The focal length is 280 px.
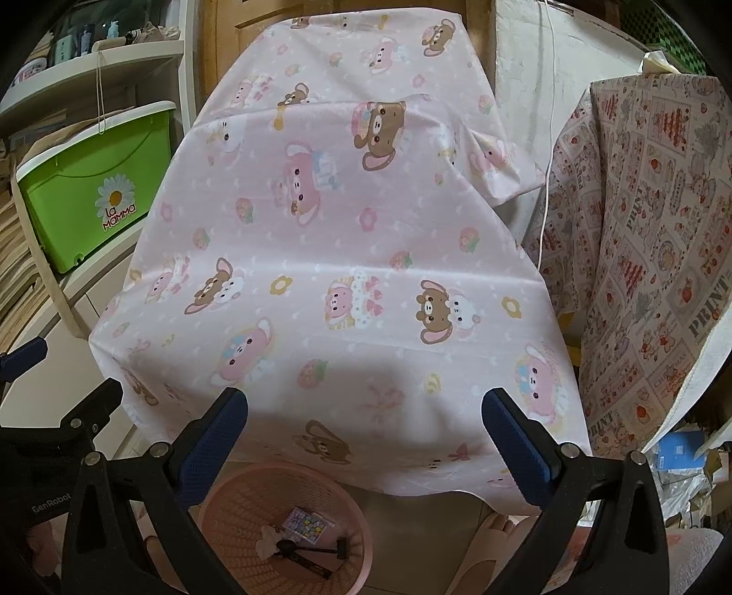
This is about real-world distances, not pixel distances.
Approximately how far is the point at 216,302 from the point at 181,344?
6.9cm

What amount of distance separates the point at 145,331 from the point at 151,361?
2.25 inches

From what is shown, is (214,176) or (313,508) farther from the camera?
(313,508)

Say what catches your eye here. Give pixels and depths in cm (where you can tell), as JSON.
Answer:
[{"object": "red-print cloth", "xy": [650, 256]}, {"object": "small colourful packet", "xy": [308, 524], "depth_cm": 42.2}, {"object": "crumpled white scrap", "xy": [268, 547]}]

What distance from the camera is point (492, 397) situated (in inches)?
3.85

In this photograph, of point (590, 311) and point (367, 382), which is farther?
point (590, 311)

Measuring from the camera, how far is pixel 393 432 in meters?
0.184

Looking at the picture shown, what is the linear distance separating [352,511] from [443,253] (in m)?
0.342

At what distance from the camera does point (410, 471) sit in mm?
227

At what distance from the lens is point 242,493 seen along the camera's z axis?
0.340 metres

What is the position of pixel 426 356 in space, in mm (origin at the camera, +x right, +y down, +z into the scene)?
(52, 41, 237)

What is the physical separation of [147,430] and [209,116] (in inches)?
19.65

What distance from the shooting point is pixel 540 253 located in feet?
1.172

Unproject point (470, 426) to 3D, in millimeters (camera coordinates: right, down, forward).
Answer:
(77, 87, 184)

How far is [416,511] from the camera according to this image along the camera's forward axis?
0.453 m

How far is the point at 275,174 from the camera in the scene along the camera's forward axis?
10.80 inches

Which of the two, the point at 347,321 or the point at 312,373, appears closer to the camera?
the point at 312,373

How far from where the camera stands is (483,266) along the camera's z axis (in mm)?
314
